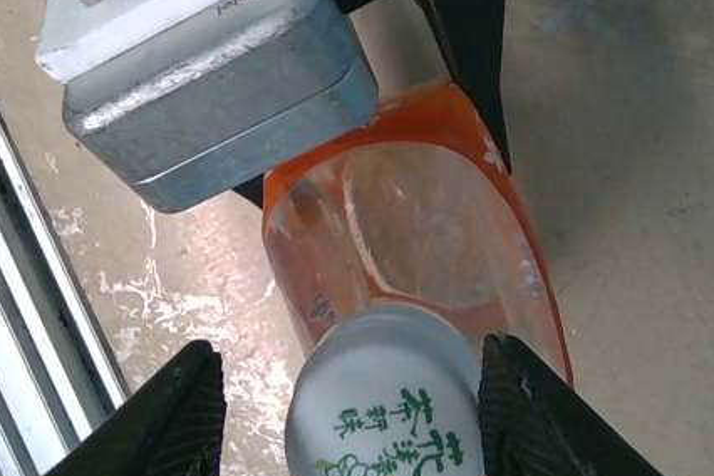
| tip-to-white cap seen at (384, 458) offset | right by 5 millimeters, down by 13 millimeters, back by 4 millimeters |
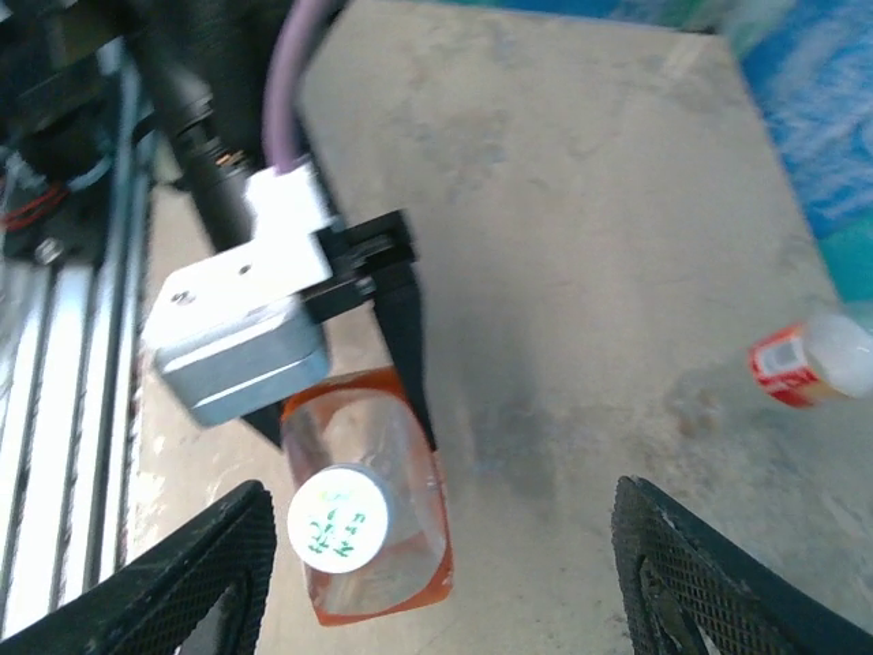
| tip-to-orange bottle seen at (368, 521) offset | left by 21 millimeters, down by 48 millimeters, forward by 39 millimeters |
